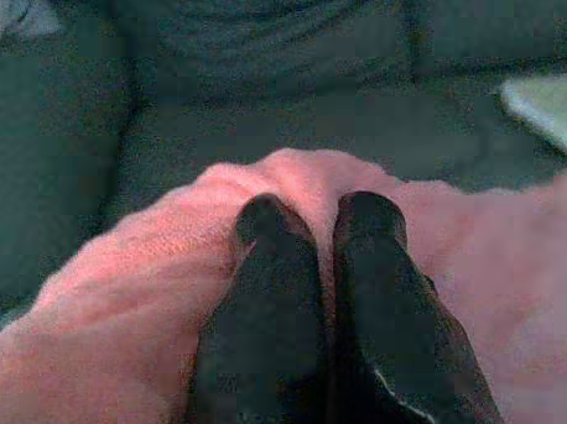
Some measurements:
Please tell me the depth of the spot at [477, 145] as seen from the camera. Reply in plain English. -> That's 684 millimeters.
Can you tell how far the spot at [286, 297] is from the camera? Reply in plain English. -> It's 64 millimeters away.
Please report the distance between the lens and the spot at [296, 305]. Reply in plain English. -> 63 millimeters.
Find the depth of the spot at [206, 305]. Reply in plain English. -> That's 84 millimeters.
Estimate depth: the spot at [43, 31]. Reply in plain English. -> Its depth is about 672 millimeters.
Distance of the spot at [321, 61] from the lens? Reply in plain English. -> Looks like 817 millimeters.
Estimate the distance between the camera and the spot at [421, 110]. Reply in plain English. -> It's about 768 millimeters away.
